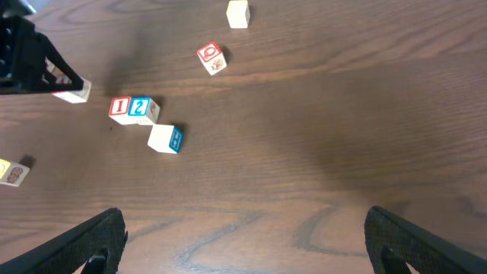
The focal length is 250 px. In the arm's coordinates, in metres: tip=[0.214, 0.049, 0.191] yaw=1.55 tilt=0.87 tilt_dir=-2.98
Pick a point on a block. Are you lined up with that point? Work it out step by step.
Block: pixel (164, 141)
Spot straight below the gripper: (278, 240)
Offset right in the picture ≈ -0.136 m
Offset up in the picture ≈ 0.114 m
Picture right, in the arm's axes = (cos(yaw), sin(yaw)) = (cos(1.55), sin(1.55)) = (0.021, 1.000)
Picture up, in the arm's axes = (-sin(yaw), cos(yaw)) = (-1.000, 0.021)
Move = offset right · picture right + offset up · picture up = -0.136 · (0.021, 1.000) + 0.114 · (-1.000, 0.021) = (-0.117, -0.134) m
Goal = tip + move = (0.214, 0.049) + (-0.117, -0.134) = (0.097, -0.085) m
Distance to move = √((-0.117)² + (-0.134)²) = 0.178 m
Lined up (within 0.02 m)? 0.178 ≥ 0.02, so no
